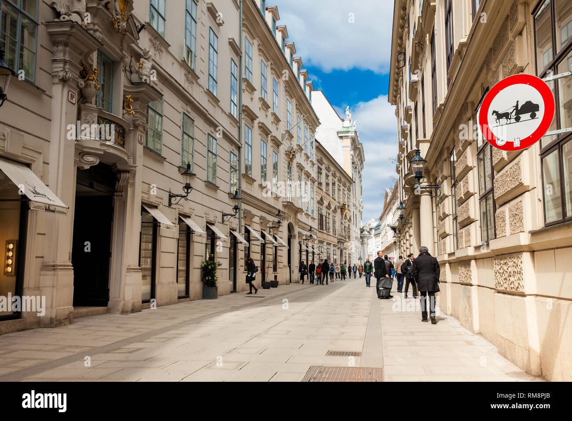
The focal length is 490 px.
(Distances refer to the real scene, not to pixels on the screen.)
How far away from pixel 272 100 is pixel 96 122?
20.1 m

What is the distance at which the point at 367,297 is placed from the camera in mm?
20797

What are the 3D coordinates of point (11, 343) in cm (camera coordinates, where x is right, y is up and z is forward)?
(-446, -215, 788)

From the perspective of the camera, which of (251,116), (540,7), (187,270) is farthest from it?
(251,116)

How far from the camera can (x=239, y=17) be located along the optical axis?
2397 centimetres

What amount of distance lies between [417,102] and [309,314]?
11293 mm

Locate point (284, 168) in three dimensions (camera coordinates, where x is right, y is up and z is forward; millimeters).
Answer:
(-75, 2834, 33125)

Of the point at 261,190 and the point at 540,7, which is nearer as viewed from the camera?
the point at 540,7

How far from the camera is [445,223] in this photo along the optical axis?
12734mm

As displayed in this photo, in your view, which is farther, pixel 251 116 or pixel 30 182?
pixel 251 116

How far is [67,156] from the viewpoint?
10.3m

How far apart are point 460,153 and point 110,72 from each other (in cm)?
891

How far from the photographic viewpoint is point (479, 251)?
335 inches

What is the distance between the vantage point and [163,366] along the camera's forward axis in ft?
20.6

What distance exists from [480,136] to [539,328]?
141 inches

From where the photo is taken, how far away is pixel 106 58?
12.4 m

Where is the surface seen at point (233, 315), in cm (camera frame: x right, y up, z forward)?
(-137, -275, 1274)

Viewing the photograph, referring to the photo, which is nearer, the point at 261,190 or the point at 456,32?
the point at 456,32

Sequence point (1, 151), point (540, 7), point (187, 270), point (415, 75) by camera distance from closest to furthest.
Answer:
1. point (540, 7)
2. point (1, 151)
3. point (187, 270)
4. point (415, 75)

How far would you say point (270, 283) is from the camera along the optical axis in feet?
88.5

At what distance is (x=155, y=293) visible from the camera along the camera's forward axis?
574 inches

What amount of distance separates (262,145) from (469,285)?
64.6ft

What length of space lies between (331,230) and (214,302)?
37.1 meters
